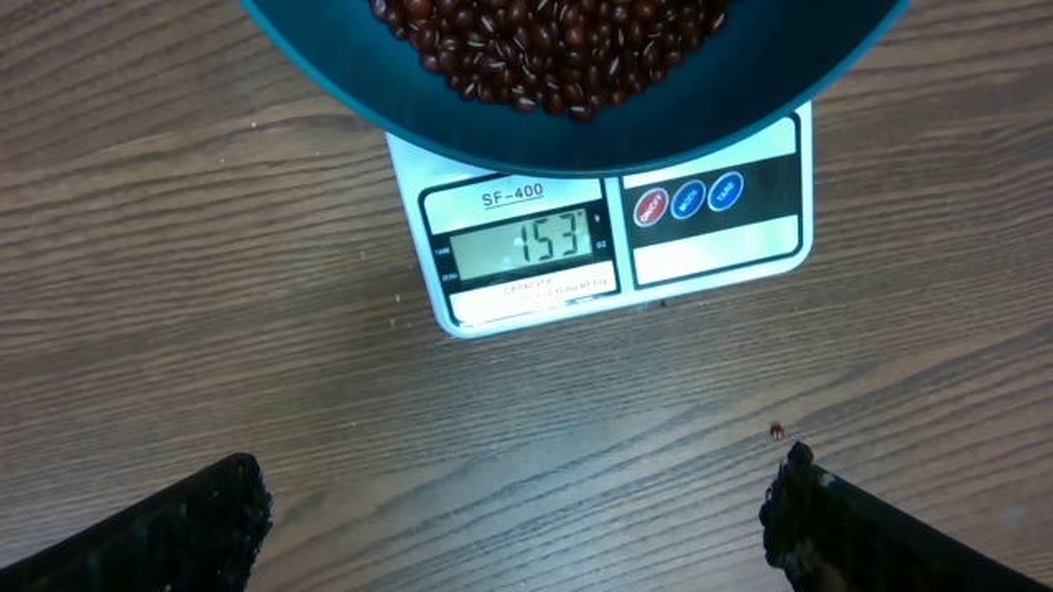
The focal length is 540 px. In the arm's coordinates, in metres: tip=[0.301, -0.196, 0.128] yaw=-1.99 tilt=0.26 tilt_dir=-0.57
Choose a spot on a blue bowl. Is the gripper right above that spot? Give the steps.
Blue bowl: pixel (792, 41)
Where the gripper would land: (515, 321)
Gap right in the image ≈ 0.071 m
Gap up in the image ≈ 0.090 m
Image right, in the arm's axes = (cos(yaw), sin(yaw)) = (cos(-1.99), sin(-1.99)) = (-0.407, -0.913)
Image up, in the arm's axes = (-sin(yaw), cos(yaw)) = (0.913, -0.407)
Move = gap right × image right + gap up × image up = 0.071 × (-0.407, -0.913) + 0.090 × (0.913, -0.407) = (0.053, -0.101) m
Target = tip + move = (0.301, -0.196) + (0.053, -0.101) = (0.354, -0.297) m
Distance to move = √(0.053² + (-0.101)²) = 0.114 m
Lined up (within 0.02 m)? 0.114 ≥ 0.02, so no
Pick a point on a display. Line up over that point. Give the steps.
Display: pixel (547, 239)
Where the gripper would land: (515, 321)
Gap right in the image ≈ 0.013 m
Gap up in the image ≈ 0.033 m
Image right, in the arm's axes = (cos(yaw), sin(yaw)) = (cos(-1.99), sin(-1.99)) = (-0.407, -0.913)
Image up, in the arm's axes = (-sin(yaw), cos(yaw)) = (0.913, -0.407)
Move = gap right × image right + gap up × image up = 0.013 × (-0.407, -0.913) + 0.033 × (0.913, -0.407) = (0.025, -0.025) m
Target = tip + move = (0.301, -0.196) + (0.025, -0.025) = (0.326, -0.221) m
Distance to move = √(0.025² + (-0.025)²) = 0.035 m
Lined up to begin with (within 0.02 m)? 0.035 ≥ 0.02, so no
